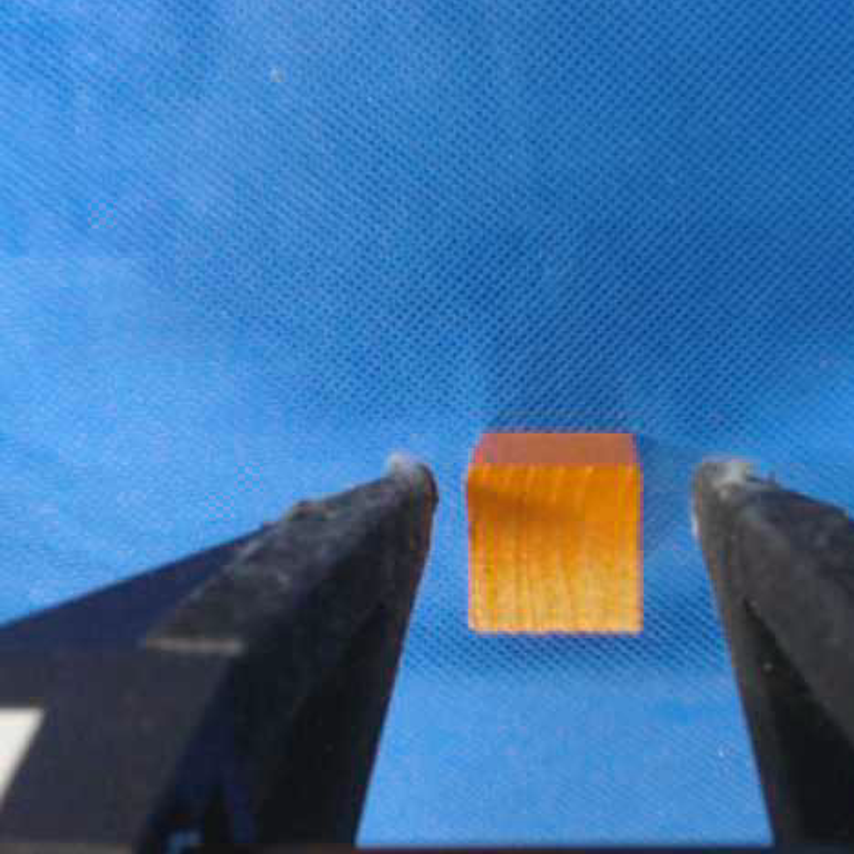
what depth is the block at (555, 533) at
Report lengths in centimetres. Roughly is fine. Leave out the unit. 17
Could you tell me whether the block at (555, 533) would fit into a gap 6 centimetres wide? yes
